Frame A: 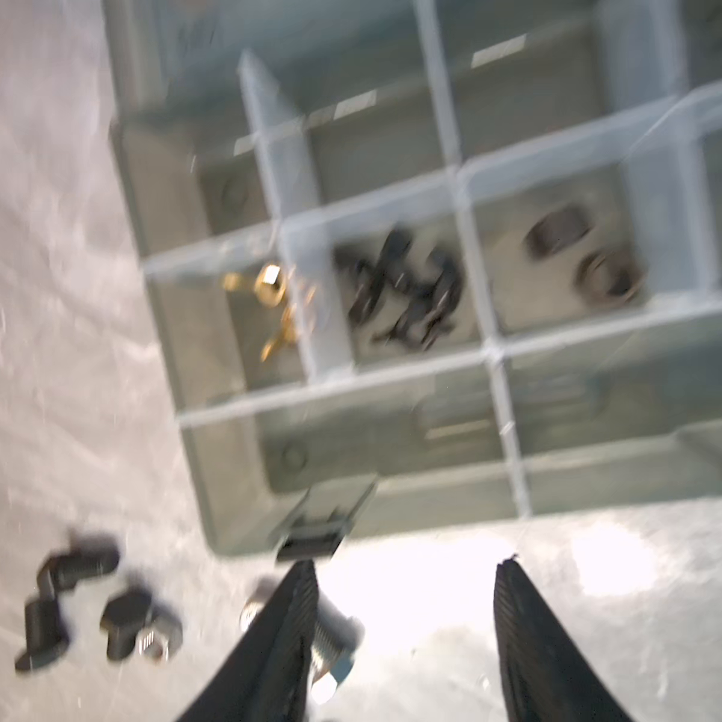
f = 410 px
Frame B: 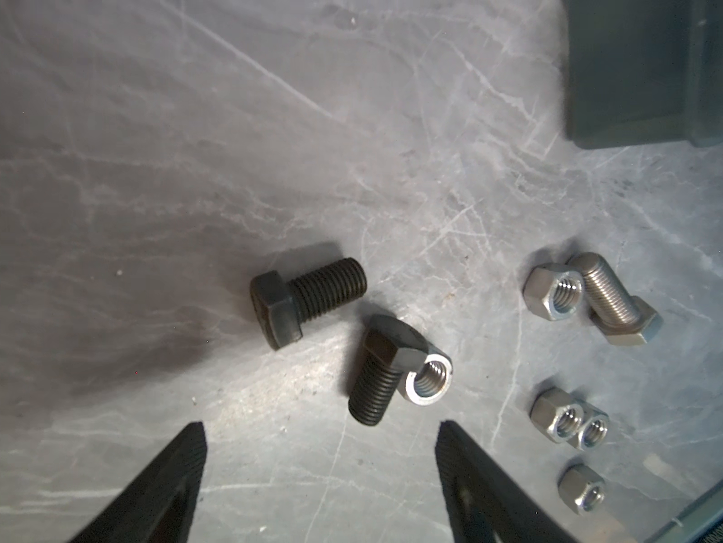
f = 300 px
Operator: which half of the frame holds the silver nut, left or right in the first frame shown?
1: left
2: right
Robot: 1
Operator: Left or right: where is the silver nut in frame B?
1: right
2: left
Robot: 1
